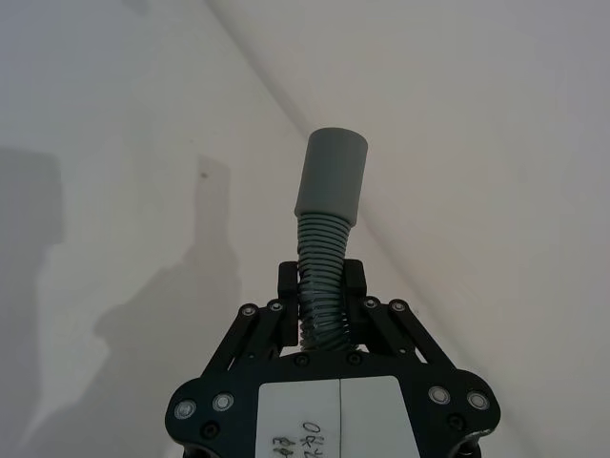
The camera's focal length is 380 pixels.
Seen from the camera, the spot at pixel [252, 114] lies at a depth of 36.6 centimetres.
The depth of the spot at pixel [276, 65] is 43.0 centimetres.
The distance between the lens and the spot at pixel [541, 431] is 46.0 centimetres.
The picture puts the spot at pixel [4, 183] at a depth of 19.1 centimetres.
The distance from the camera to the spot at pixel [389, 158] is 41.4 centimetres.
The spot at pixel [87, 244] has a depth from the camera of 21.2 centimetres.
Measured from the camera, the spot at pixel [385, 114] is 39.5 centimetres away.
